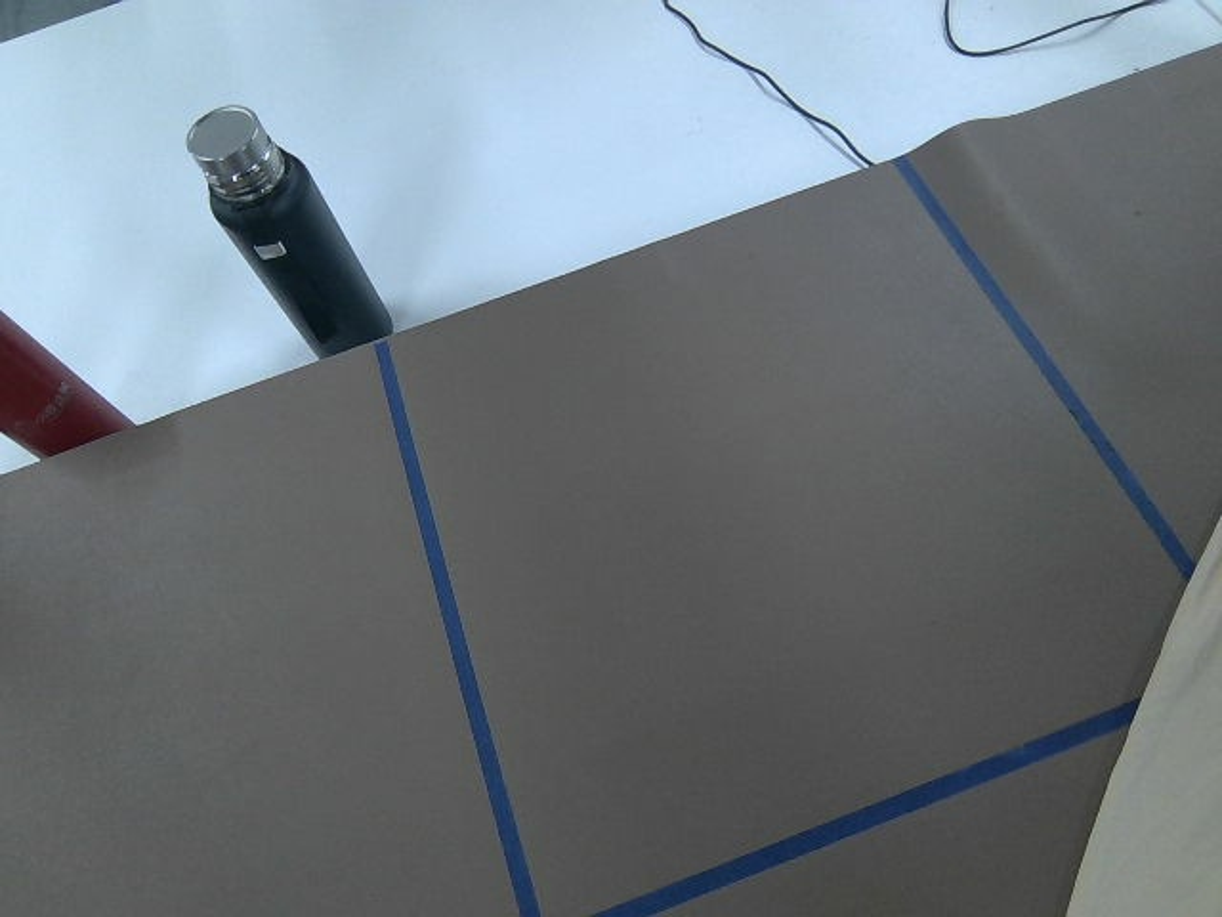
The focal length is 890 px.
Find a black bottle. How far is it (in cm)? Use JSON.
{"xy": [264, 199], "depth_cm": 58.8}
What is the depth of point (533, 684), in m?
0.51
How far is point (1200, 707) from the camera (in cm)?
45.8
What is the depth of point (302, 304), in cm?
65.5
